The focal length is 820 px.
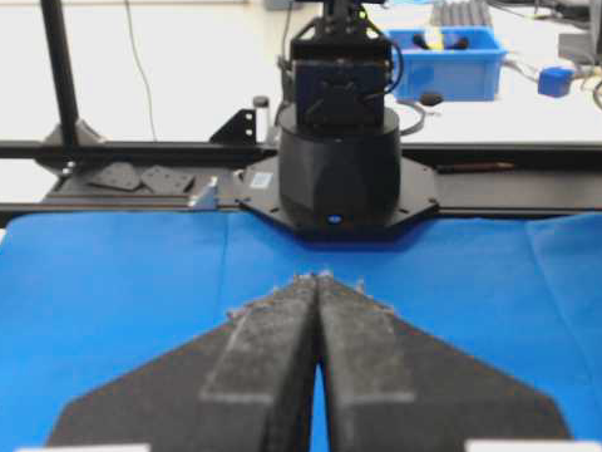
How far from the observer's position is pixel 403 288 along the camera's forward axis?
710mm

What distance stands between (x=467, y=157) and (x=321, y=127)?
0.248m

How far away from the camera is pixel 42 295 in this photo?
697mm

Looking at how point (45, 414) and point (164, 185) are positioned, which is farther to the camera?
point (164, 185)

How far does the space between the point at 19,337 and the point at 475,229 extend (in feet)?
1.430

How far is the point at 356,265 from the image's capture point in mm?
743

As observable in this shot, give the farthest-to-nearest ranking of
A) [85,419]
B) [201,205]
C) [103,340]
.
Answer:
[201,205] > [103,340] > [85,419]

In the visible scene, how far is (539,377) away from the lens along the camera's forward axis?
0.303 ft

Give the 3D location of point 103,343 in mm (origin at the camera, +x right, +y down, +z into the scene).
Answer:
(-153, 91, 635)

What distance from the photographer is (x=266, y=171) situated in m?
0.897

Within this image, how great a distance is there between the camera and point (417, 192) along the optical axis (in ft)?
2.764

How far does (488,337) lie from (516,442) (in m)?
0.582

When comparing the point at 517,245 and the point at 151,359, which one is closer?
the point at 151,359

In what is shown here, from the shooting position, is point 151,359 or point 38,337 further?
point 38,337

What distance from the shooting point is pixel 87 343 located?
63.5 cm

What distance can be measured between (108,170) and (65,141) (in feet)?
0.293

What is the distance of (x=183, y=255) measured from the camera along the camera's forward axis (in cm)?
75.8

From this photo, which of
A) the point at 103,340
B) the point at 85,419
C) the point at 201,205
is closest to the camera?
the point at 85,419

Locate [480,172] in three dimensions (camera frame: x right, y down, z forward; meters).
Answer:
(0.207, -0.061, 0.936)

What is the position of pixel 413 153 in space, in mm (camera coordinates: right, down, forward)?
(132, -85, 958)

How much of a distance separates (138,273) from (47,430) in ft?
2.164

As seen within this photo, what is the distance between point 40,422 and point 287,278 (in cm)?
64.2

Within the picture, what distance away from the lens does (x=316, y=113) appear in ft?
2.518
